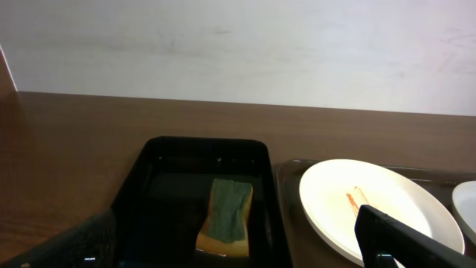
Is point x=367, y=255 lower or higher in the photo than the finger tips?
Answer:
lower
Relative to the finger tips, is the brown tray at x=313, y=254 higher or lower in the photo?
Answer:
lower
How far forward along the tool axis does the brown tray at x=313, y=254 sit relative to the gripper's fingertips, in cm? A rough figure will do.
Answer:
11 cm
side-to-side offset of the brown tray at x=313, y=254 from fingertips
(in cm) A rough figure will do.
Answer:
9 cm right
